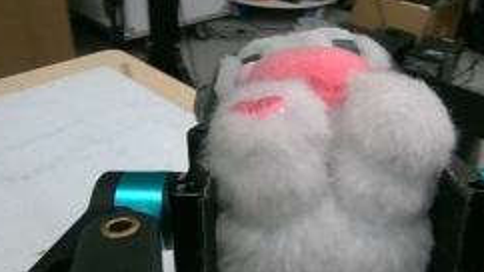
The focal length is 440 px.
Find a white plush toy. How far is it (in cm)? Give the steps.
Location: (325, 187)
Opposite edges: (202, 158), (429, 208)
Span in the image = √((429 - 202)² + (208 - 158)²) = 232 px
Actual span ≈ 4.5 cm
Distance from the camera = focal length × actual span / span in the image = 440 × 4.5 / 232 = 8.5 cm
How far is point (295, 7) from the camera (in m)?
2.848
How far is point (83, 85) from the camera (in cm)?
63.2
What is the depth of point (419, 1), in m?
2.586
